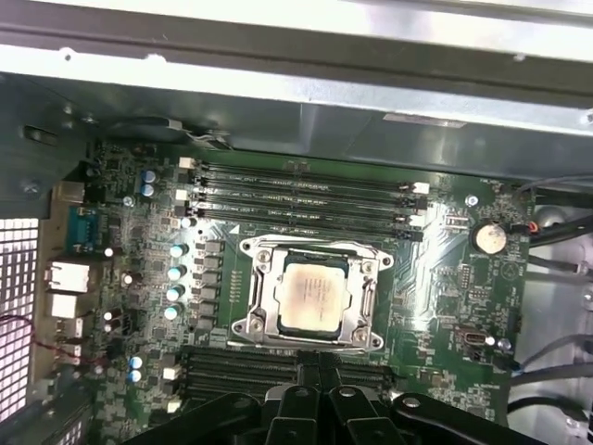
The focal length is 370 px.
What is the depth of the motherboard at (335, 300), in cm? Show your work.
Actual size ≈ 29.1 cm
Endpoints: (100, 292), (519, 308)
Size in pixels = √((519 − 100)² + (308 − 292)²) = 419 px
Distance = focal length × actual size / size in pixels = 370 × 29.1 / 419 = 25.7 cm
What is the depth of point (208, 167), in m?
0.25
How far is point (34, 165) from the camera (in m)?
0.17
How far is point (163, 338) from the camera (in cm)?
25.4
